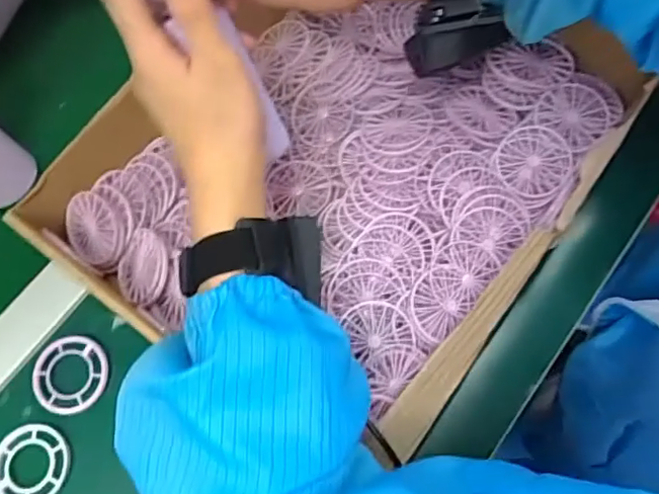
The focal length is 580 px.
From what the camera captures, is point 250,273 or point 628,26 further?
point 628,26

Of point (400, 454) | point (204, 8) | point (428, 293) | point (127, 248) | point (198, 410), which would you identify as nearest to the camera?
point (198, 410)

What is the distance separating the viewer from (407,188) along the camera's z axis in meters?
0.401

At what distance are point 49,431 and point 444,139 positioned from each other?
34.5 centimetres

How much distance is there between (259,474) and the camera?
0.822 ft

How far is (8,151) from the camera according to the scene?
45.3 centimetres

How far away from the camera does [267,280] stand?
0.943ft

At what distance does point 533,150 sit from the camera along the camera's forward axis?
402 millimetres

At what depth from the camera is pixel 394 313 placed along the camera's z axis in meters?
0.369

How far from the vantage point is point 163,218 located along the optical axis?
0.429 meters

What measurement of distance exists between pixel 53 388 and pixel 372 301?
0.771 feet

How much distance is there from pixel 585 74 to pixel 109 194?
1.172 ft

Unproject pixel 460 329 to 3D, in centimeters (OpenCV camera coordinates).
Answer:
(7.8, 4.9, 34.4)

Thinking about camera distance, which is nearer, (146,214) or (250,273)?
(250,273)

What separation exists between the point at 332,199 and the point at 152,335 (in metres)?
0.166

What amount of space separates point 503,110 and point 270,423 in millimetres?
287

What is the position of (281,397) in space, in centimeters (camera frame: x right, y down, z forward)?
(-2.1, 6.7, 25.9)

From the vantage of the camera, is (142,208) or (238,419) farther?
(142,208)

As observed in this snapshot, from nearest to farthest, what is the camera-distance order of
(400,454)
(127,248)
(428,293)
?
(400,454) < (428,293) < (127,248)

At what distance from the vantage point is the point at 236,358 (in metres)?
0.257

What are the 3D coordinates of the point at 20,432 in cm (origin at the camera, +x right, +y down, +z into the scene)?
(-21.2, 12.8, 40.4)

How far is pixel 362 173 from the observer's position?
16.24 inches

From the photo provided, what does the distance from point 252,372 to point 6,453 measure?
24.8cm
